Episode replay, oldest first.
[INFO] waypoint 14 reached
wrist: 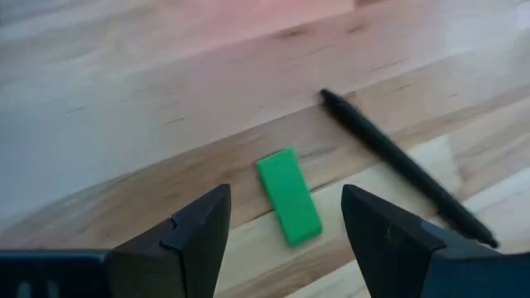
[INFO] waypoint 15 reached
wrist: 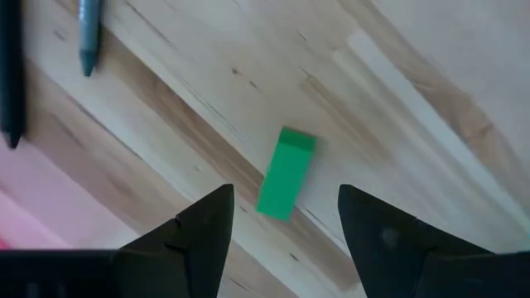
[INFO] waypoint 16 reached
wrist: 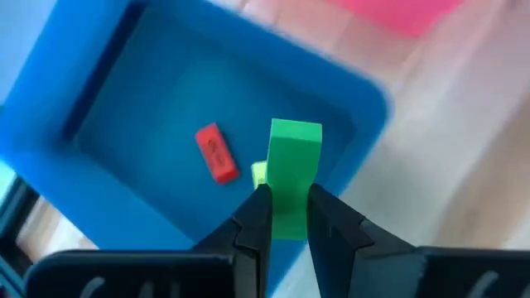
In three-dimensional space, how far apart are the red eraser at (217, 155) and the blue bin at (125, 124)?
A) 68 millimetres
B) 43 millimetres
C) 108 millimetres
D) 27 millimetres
C)
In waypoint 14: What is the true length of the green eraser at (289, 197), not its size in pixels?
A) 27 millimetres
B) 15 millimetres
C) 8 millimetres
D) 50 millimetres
D)
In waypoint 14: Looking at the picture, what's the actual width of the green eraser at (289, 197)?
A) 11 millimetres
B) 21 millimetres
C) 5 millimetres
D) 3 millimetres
B)
